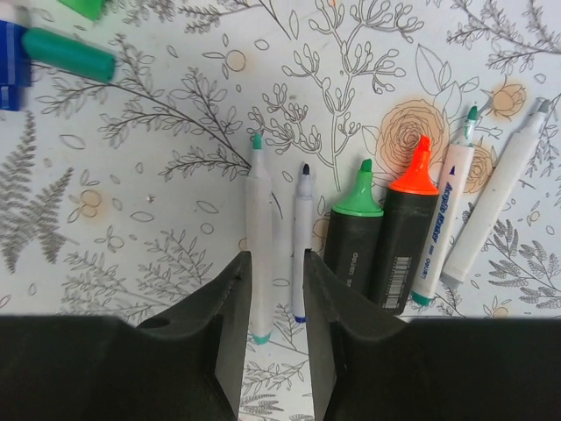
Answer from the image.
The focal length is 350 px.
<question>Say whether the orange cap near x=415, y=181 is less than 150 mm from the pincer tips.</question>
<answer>yes</answer>
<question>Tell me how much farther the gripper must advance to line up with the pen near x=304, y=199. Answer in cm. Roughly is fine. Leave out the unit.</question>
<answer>3</answer>
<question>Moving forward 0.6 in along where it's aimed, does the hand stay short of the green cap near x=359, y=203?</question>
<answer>yes</answer>
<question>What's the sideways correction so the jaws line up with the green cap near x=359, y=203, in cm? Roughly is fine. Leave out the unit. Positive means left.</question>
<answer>-4</answer>
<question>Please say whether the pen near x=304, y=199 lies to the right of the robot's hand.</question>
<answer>yes</answer>
